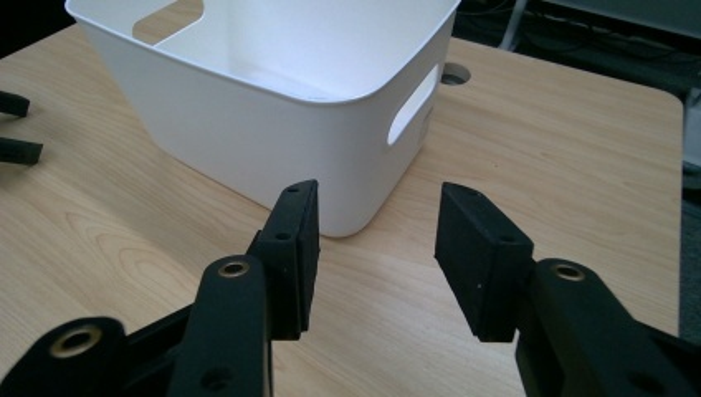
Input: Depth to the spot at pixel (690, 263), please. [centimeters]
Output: 99.2 centimeters
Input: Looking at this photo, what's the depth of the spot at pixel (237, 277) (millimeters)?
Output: 67 millimeters
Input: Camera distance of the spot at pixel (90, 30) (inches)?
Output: 9.5 inches
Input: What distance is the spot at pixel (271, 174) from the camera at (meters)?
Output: 0.261 meters
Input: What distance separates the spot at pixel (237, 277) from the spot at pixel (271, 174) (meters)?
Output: 0.199 meters
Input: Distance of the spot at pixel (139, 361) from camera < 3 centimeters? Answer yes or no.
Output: no
